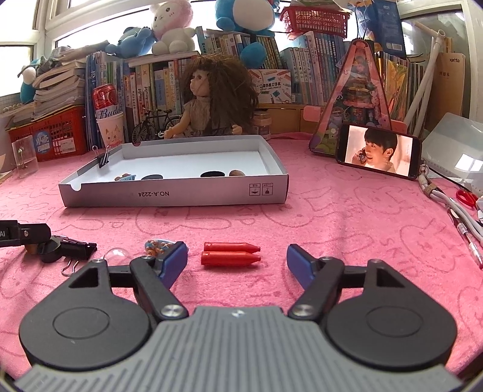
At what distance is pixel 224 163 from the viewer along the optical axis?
0.393 m

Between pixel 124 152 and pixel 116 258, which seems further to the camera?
pixel 124 152

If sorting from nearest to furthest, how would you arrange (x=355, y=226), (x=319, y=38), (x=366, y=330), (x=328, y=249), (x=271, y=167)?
(x=366, y=330) < (x=328, y=249) < (x=355, y=226) < (x=271, y=167) < (x=319, y=38)

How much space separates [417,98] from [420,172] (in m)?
0.334

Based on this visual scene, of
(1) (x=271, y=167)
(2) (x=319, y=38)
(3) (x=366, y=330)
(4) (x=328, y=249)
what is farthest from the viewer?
(2) (x=319, y=38)

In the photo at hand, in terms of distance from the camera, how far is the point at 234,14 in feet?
1.631

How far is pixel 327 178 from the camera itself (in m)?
0.326

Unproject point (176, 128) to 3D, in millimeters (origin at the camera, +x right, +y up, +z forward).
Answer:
(-146, 147, 493)

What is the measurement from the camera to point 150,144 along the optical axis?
0.443 m

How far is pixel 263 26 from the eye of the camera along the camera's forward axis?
55.7 centimetres

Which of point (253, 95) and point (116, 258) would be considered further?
point (253, 95)

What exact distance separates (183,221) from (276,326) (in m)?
0.191

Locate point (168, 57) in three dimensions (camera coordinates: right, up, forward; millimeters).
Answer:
(-193, 372, 523)

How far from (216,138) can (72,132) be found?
0.468m

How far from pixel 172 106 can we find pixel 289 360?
2.141 ft

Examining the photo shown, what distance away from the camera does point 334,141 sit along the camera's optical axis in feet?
1.364

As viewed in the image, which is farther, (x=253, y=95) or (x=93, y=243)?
(x=253, y=95)

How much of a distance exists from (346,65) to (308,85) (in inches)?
9.15

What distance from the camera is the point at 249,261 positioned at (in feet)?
0.542

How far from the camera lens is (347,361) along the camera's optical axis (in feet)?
0.114

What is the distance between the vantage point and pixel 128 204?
248 mm

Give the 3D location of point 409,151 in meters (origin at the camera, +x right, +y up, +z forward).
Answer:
(0.309, 0.073, 0.317)

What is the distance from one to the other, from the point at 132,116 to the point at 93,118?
128mm
